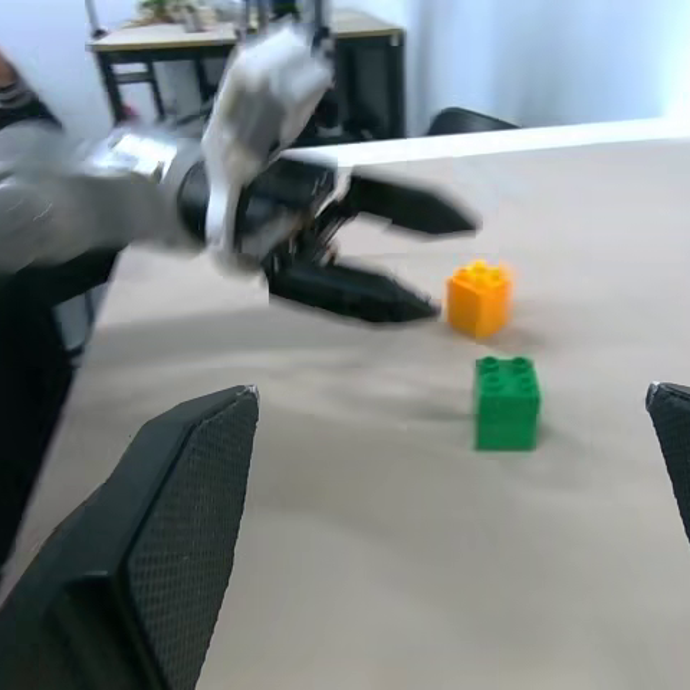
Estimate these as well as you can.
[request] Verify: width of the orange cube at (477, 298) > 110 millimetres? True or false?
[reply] false
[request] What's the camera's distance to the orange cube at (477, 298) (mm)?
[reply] Roughly 361 millimetres from the viewpoint.
